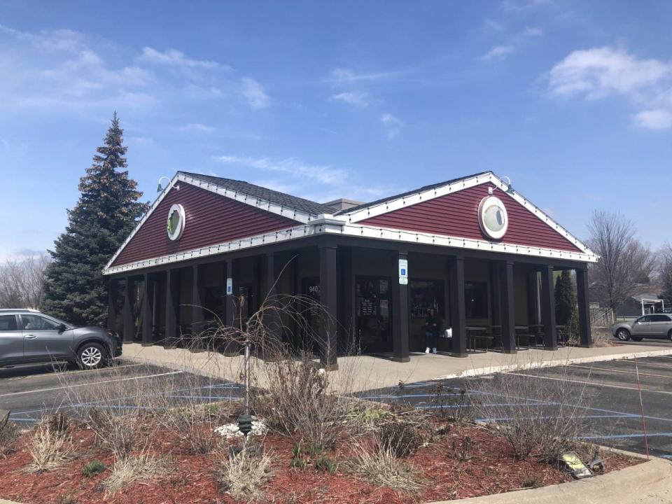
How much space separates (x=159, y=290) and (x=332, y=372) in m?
14.1

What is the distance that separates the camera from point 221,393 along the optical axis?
8.16 m

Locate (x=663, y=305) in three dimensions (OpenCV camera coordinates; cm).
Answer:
(2758, 451, 4312)

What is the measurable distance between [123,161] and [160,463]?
2869cm

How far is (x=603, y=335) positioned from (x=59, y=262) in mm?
26093

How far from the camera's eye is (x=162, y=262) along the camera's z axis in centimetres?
1878

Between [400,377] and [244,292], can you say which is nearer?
[400,377]

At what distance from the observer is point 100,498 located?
4164 millimetres

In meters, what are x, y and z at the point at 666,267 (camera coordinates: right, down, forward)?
(33.44, 1.52, 51.84)

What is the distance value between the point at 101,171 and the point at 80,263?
19.8ft

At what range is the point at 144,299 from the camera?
2028cm

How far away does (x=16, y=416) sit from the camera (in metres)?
7.88

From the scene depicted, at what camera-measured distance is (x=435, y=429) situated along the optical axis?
579 cm

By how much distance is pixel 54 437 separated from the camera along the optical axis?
17.4ft

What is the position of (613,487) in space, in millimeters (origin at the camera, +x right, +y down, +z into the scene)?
(2456, 2084, 4527)

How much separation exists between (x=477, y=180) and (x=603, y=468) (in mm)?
12122

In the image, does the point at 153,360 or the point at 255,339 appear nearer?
the point at 255,339

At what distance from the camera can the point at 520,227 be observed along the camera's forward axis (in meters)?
17.2

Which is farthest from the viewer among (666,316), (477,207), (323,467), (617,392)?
(666,316)

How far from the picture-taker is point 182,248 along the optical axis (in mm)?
18000

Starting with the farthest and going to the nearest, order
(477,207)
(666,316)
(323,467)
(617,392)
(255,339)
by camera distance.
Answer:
(666,316), (477,207), (617,392), (255,339), (323,467)

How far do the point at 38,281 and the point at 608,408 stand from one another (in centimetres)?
5401

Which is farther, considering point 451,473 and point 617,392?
point 617,392
